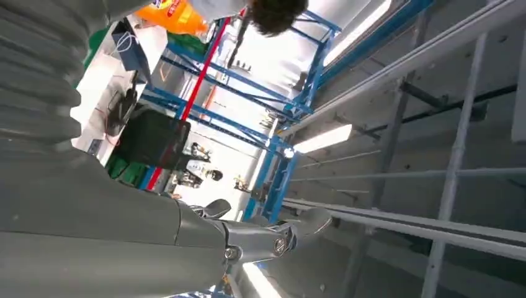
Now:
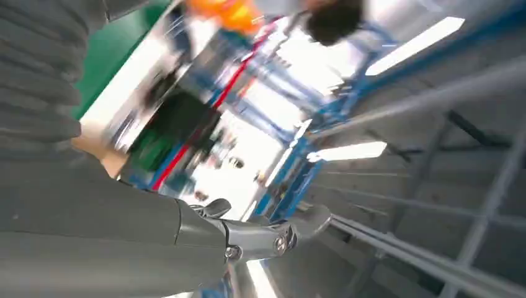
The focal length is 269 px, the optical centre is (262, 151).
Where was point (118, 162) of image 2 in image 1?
hidden
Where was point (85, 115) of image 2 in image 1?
hidden
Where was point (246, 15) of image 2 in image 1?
[193, 15]
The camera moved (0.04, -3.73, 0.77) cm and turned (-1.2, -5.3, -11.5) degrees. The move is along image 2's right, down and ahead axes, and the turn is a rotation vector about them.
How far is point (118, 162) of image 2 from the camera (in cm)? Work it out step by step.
Same point in image 1: hidden, so can't triangulate
Depth by eye ≈ 81.5 cm
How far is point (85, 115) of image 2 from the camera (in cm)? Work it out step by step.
Same point in image 1: hidden, so can't triangulate
Depth by eye ≈ 75.3 cm
